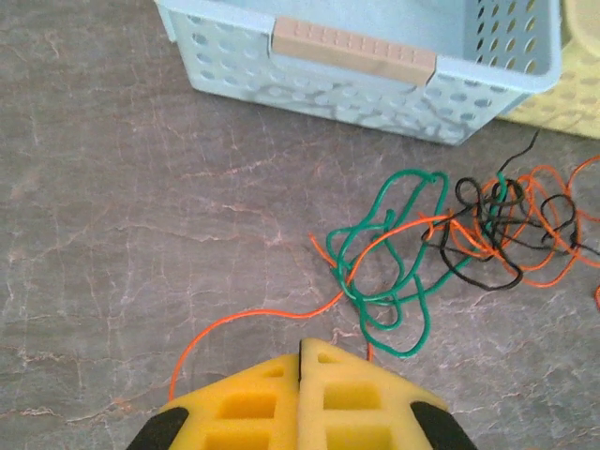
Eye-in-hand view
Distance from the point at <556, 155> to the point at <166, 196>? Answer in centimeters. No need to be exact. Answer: Going straight from the point at <166, 196> to the point at <556, 155> covers 28 cm.
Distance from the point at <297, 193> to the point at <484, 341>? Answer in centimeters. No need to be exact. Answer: Going straight from the point at <484, 341> to the point at <297, 193> covers 15 cm.
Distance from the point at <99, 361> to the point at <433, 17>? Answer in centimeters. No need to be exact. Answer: Going straight from the point at <433, 17> to the point at <99, 361> covers 33 cm.
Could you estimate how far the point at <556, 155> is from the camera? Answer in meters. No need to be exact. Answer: The point at <556, 155> appears at a camera distance of 0.27 m.
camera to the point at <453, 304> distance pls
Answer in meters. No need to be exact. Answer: From the lens, the point at <453, 304> is about 0.23 m away.
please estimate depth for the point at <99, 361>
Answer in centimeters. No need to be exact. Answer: The estimated depth of the point at <99, 361> from the camera is 20 cm.
